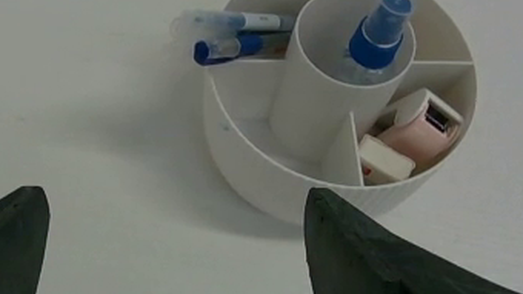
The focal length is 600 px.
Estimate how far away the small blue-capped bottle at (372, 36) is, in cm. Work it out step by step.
Real size ≈ 2.2 cm
Endpoints: (356, 29), (398, 47)
Size in pixels = √((398 − 356)² + (47 − 29)²) = 46 px
Depth = focal length × real size ÷ size in pixels = 600 × 2.2 ÷ 46 = 28.7 cm
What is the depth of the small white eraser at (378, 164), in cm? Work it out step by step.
Real size ≈ 2.6 cm
Endpoints: (358, 153), (402, 179)
Size in pixels = √((402 − 358)² + (179 − 153)²) = 51 px
Depth = focal length × real size ÷ size in pixels = 600 × 2.6 ÷ 51 = 30.6 cm
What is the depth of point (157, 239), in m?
0.367
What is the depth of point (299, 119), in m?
0.339
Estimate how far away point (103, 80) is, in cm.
41.7
